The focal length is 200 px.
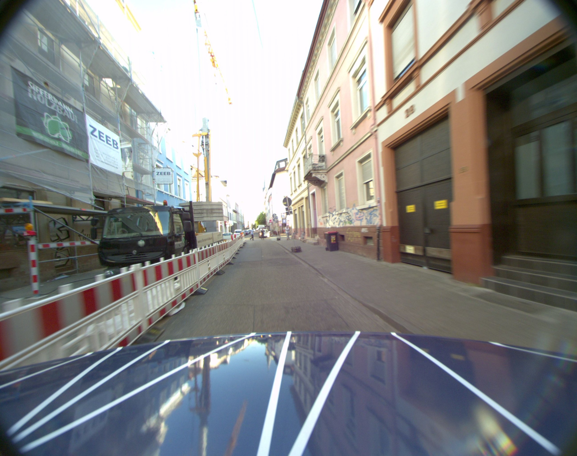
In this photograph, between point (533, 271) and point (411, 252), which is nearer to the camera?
point (533, 271)

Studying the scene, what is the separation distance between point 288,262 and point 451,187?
6.93m

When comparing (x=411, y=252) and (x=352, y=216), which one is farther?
(x=352, y=216)

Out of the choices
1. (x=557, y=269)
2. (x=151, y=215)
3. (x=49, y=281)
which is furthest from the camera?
(x=49, y=281)

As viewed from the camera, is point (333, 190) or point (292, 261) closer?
point (292, 261)

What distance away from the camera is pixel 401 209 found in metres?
6.38

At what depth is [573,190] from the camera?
3.12 metres

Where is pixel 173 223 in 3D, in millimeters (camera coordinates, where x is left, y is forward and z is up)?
(3985, 6927, 234)

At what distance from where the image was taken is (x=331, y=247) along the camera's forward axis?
10.5 meters

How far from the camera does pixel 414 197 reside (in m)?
5.83

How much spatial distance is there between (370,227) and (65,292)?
10.4 meters

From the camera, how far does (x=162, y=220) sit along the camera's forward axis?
7.43 metres

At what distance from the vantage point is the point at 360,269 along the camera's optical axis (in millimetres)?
6944

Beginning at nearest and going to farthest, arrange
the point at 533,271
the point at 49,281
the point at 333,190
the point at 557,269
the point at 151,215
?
the point at 557,269, the point at 533,271, the point at 151,215, the point at 49,281, the point at 333,190

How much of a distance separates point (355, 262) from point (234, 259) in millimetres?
6581

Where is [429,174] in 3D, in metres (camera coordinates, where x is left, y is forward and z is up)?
(-3.58, 5.20, 1.42)

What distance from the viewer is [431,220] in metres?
5.21

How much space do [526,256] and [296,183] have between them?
18.8m

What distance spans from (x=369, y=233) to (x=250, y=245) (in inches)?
595

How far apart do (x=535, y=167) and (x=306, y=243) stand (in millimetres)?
13499

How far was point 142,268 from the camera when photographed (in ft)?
19.9

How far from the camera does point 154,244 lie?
19.8 feet

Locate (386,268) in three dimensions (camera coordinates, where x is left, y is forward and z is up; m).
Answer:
(-3.14, 6.59, -1.25)
